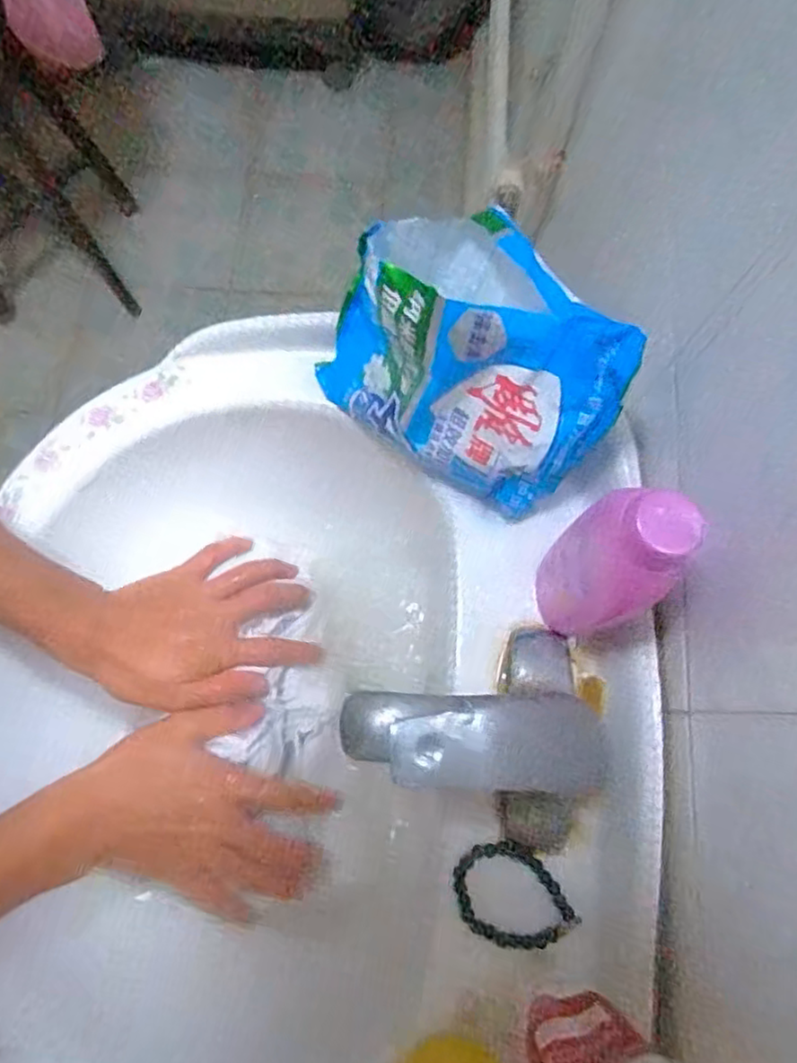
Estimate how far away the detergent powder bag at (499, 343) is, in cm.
41.7
